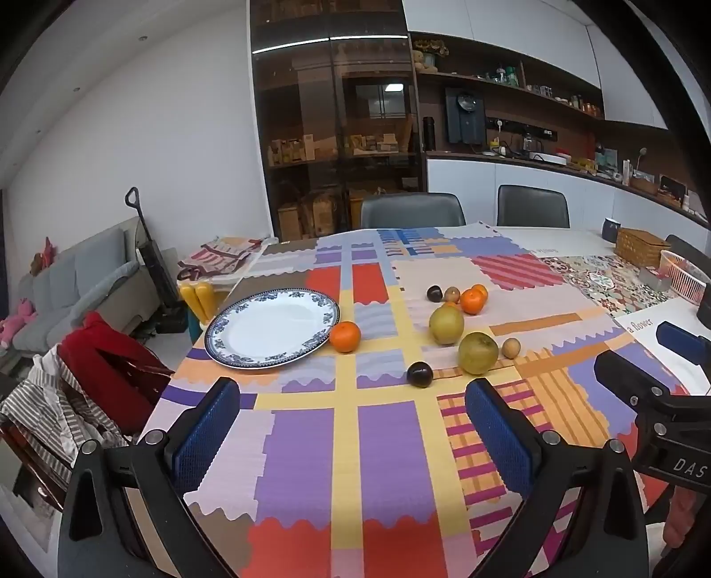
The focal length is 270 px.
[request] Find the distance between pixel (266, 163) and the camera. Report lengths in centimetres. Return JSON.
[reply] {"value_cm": 125.1}
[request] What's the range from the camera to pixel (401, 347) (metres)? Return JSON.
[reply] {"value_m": 0.352}
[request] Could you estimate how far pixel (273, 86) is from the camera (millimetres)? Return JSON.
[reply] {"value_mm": 1053}
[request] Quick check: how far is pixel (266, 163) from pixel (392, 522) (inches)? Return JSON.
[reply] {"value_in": 58.7}
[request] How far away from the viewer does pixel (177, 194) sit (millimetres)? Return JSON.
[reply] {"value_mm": 1532}
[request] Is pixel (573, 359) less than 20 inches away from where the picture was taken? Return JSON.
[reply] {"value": true}
